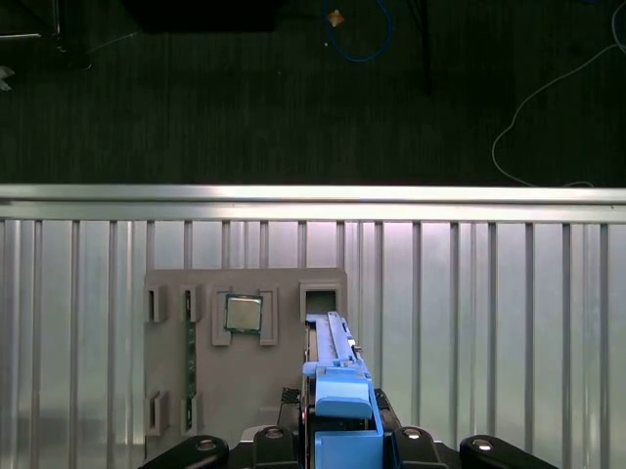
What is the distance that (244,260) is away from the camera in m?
0.40

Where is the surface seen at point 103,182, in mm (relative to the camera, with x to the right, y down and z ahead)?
(-656, -177, 1200)

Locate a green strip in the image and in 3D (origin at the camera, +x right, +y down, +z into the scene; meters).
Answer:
(193, 343), at (-0.119, 0.104, 0.384)

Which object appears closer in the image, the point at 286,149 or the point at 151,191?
the point at 151,191

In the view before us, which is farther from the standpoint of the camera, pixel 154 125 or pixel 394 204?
pixel 154 125

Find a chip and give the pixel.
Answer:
(244, 314)

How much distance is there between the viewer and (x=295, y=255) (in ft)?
1.31

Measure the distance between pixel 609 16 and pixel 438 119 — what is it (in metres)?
0.66

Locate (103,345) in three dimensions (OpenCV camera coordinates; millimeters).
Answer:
(-218, 110, 398)

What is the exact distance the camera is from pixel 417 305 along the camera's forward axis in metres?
0.40

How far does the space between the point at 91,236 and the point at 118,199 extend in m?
0.05

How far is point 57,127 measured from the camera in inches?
47.26

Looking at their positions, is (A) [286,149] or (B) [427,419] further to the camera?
(A) [286,149]

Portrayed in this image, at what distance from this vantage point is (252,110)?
119.9cm

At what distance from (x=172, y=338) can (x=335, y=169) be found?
89.4 cm

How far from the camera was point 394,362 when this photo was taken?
0.40m

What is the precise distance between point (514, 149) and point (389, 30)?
0.55 m

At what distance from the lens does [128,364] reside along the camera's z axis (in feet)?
1.30

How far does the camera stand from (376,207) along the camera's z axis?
403mm
